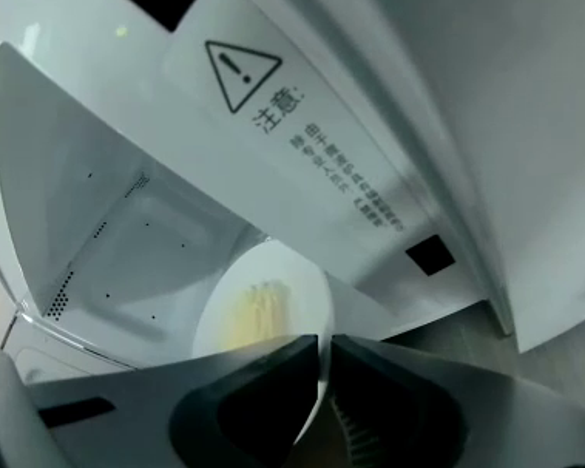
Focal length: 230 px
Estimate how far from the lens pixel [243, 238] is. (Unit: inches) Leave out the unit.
13.2
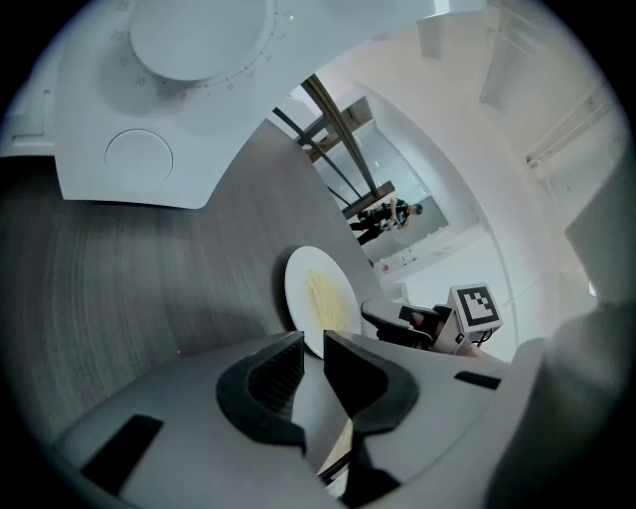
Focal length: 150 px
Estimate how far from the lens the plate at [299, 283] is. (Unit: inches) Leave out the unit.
6.9
